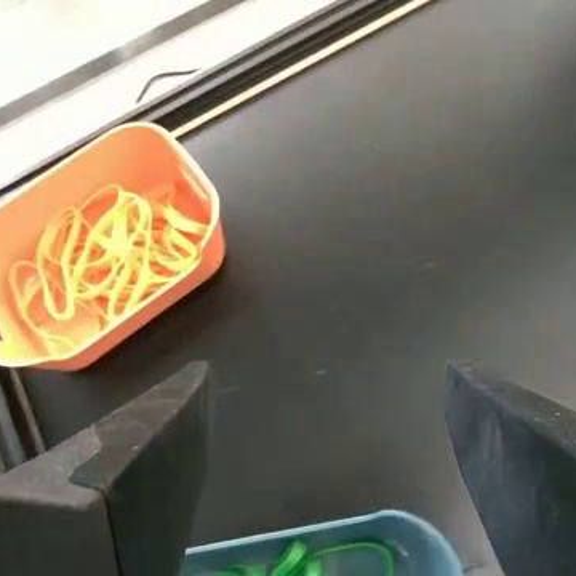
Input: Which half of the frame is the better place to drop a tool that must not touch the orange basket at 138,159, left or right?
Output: right
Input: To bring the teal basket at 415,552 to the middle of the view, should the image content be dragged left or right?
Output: left
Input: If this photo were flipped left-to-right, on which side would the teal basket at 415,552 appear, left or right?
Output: left
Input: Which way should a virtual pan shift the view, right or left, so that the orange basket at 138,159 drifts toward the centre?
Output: left
